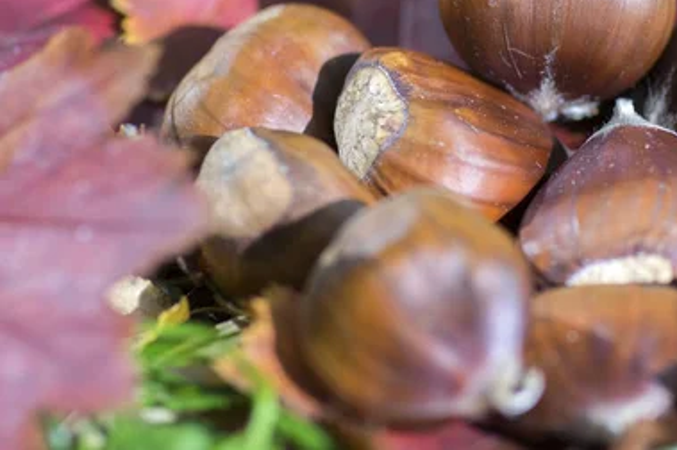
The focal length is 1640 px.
Question: Depth difference? the spot at pixel (554, 102) vs. the spot at pixel (279, 345). No need to be exact.
Answer: 4 centimeters

Question: Depth difference? the pale tip of nut at (368, 118) vs. the chestnut at (420, 313). No need to be exact.
Answer: 4 centimeters

Question: Find the depth of the spot at pixel (654, 197). No need to be exact.
Answer: 21 centimeters

Question: How far does the camera sit from the spot at pixel (272, 52)? No need to be exact.
Answer: 23 centimeters

Question: I want to know how far the spot at pixel (554, 102) is from the pale tip of nut at (368, 118). No need to be exact.
Answer: 3 centimeters

